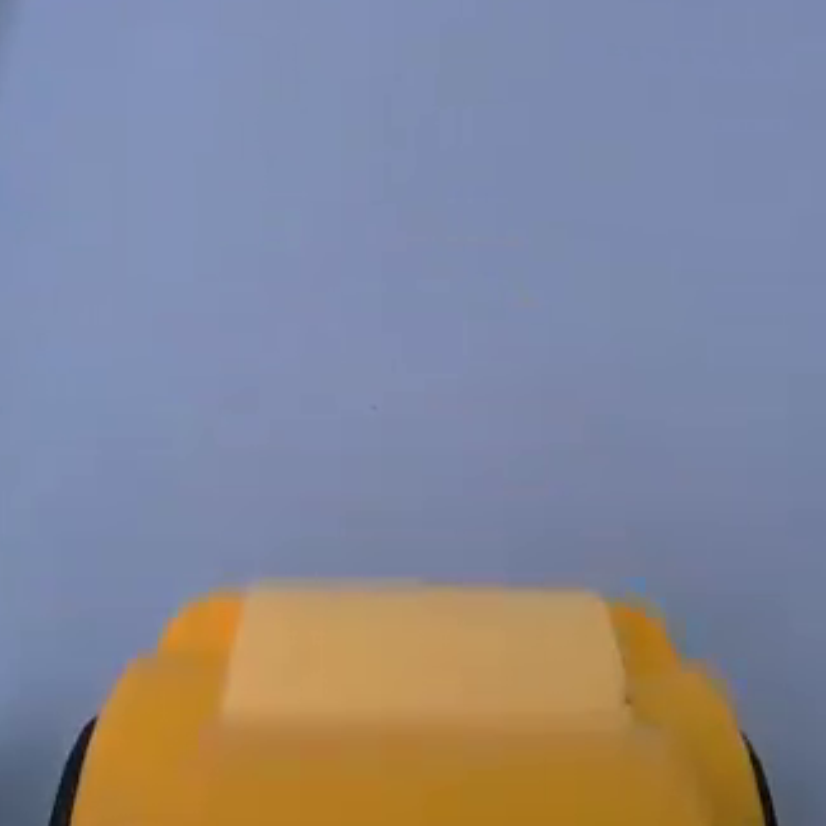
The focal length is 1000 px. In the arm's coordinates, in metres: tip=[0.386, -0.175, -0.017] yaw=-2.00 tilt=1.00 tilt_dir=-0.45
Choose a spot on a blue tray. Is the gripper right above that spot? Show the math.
Blue tray: pixel (499, 222)
Where the gripper would land: (426, 785)
Gap right in the image ≈ 0.011 m
Gap up in the image ≈ 0.080 m
Image right, in the arm's axes = (cos(yaw), sin(yaw)) = (cos(-2.00), sin(-2.00)) = (-0.416, -0.909)
Image up, in the arm's axes = (-sin(yaw), cos(yaw)) = (0.909, -0.416)
Move = gap right × image right + gap up × image up = 0.011 × (-0.416, -0.909) + 0.080 × (0.909, -0.416) = (0.068, -0.043) m
New position = tip + move = (0.386, -0.175) + (0.068, -0.043) = (0.454, -0.218) m
Distance to move = √(0.068² + (-0.043)²) = 0.080 m
Lined up (within 0.02 m)? 0.080 ≥ 0.02, so no
